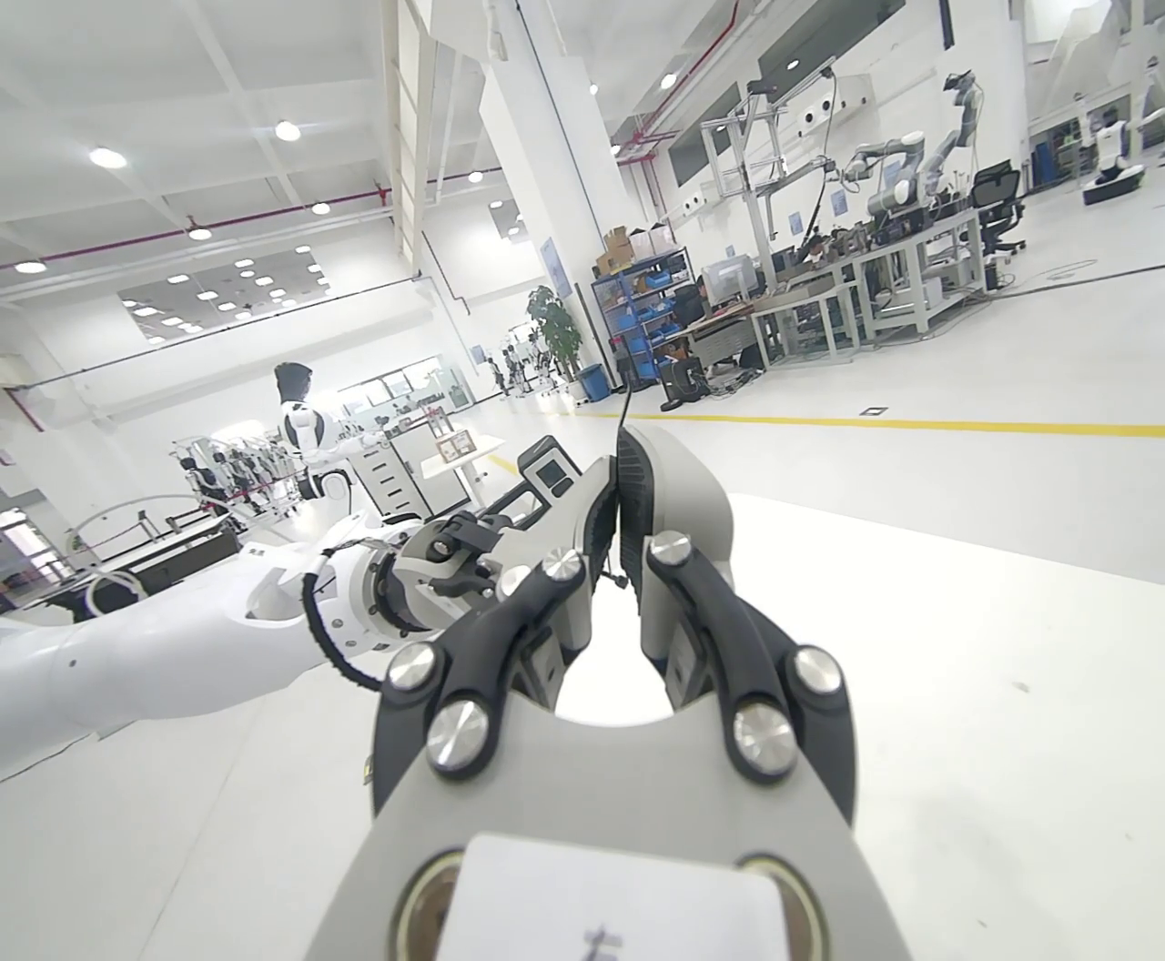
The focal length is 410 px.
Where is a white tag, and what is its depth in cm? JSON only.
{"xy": [528, 899], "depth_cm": 4.6}
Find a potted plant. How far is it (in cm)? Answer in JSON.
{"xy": [543, 305], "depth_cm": 529.3}
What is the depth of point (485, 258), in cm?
659.8
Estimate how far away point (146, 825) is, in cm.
155.9
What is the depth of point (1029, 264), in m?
3.897
